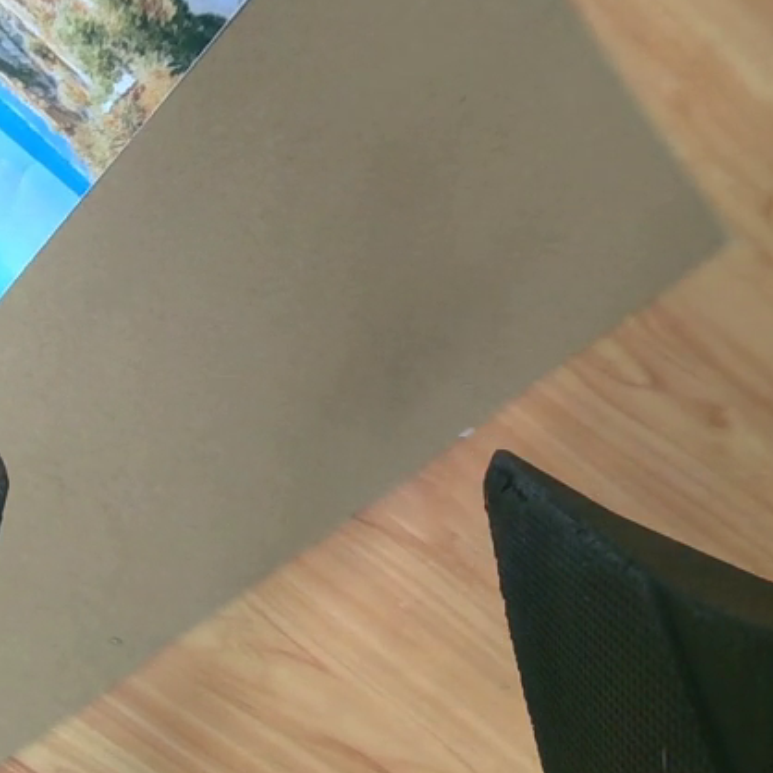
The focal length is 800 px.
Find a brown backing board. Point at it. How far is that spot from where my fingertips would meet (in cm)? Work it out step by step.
Where the fingertips would meet: at (242, 468), depth ~ 14.9 cm
Brown backing board: at (398, 206), depth ~ 30.6 cm
Ahead = object depth - fingertip depth = 30.6 - 14.9 = 15.7 cm
Right of the fingertips ~ 5.4 cm
Down from the fingertips ~ -8.0 cm
Distance = sqrt(ahead**2 + right**2 + down**2) = sqrt(15.7**2 + 5.4**2 + (-8.0)**2) = 18.4 cm
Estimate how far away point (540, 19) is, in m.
0.29
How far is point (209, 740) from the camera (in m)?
0.34
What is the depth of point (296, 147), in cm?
30.3
